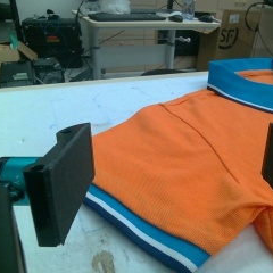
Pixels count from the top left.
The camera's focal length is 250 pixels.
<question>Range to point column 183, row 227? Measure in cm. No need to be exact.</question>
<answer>15 cm</answer>
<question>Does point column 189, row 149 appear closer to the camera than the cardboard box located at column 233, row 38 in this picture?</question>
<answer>yes</answer>
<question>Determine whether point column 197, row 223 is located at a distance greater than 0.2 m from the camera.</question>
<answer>no</answer>
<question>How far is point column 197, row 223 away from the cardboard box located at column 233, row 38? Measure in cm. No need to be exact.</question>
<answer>264 cm</answer>
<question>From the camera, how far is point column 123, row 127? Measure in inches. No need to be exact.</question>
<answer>10 in</answer>
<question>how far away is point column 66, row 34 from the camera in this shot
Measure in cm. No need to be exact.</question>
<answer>246 cm</answer>
